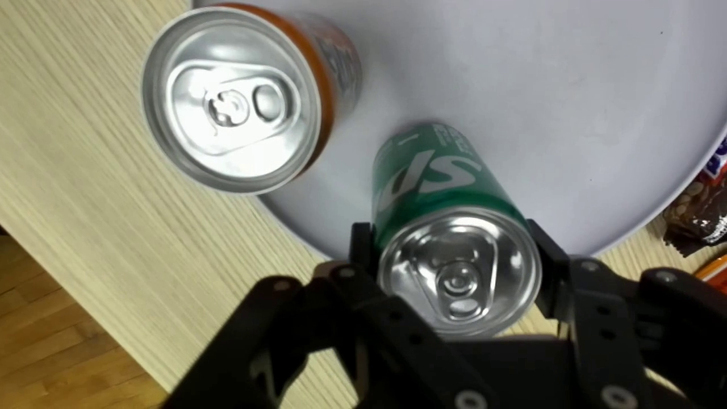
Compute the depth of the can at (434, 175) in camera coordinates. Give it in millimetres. 150 mm
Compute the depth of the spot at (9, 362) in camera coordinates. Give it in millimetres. 1277 mm
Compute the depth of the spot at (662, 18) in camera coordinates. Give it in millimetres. 197 mm
